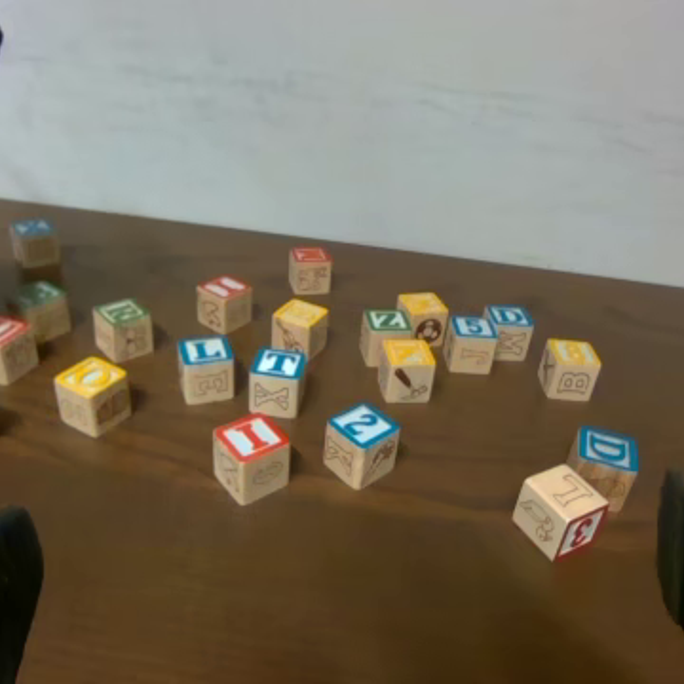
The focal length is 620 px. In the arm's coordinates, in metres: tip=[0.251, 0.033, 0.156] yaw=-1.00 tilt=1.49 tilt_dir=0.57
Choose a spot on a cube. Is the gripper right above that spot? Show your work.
Cube: at (563, 506)
Where the gripper would land: below the image
Error right in the image ≈ 0.112 m
Error up in the image ≈ 0.155 m
Image right, in the arm's axes = (cos(yaw), sin(yaw)) = (cos(-1.00), sin(-1.00)) = (0.540, -0.841)
Image up, in the arm's axes = (-sin(yaw), cos(yaw)) = (0.841, 0.540)
Move = error right · image right + error up · image up = 0.112 · (0.540, -0.841) + 0.155 · (0.841, 0.540) = (0.191, -0.010) m
Target = tip + move = (0.251, 0.033) + (0.191, -0.010) = (0.442, 0.023) m
Distance to move = √(0.191² + (-0.010)²) = 0.191 m
Lined up (within 0.02 m)? 0.191 ≥ 0.02, so no
